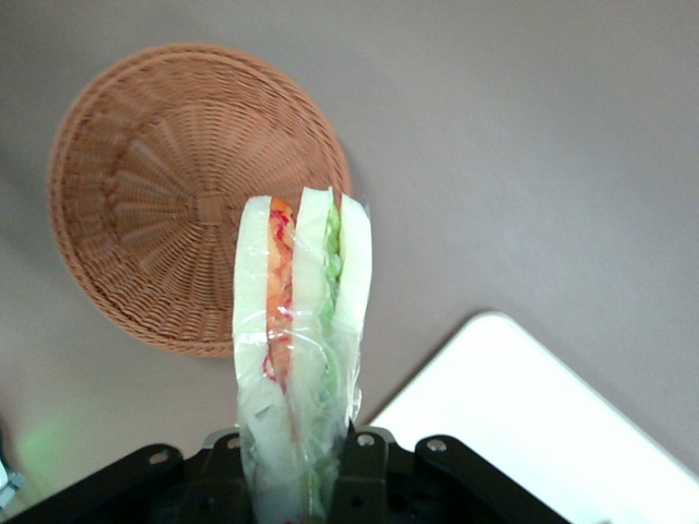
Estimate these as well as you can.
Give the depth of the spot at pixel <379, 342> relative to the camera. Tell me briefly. 47.1 cm from the camera.
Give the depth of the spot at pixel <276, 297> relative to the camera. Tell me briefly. 12.6 cm from the camera.
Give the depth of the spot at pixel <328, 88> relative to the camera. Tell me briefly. 42.2 cm from the camera.
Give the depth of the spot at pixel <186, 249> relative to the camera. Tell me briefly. 44.5 cm from the camera.
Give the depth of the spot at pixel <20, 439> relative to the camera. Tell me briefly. 52.0 cm from the camera.
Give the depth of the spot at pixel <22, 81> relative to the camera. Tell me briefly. 43.8 cm from the camera.
